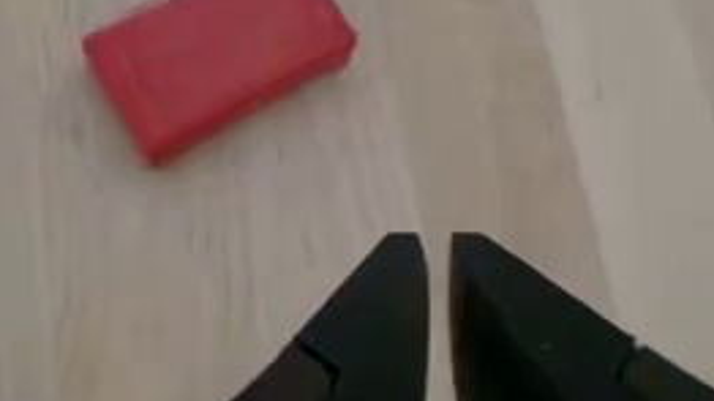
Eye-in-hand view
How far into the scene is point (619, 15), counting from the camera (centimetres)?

26 cm

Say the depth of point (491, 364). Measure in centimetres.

8 cm

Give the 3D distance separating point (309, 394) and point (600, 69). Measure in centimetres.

21 cm

